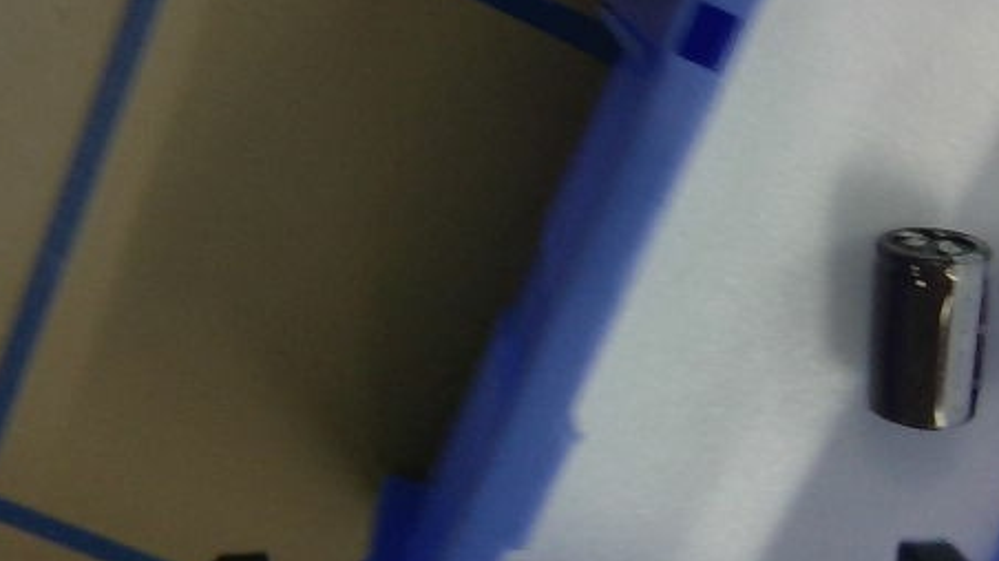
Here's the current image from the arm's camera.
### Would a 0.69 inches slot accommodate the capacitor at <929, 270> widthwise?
No

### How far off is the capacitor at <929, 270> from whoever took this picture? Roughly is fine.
12 inches

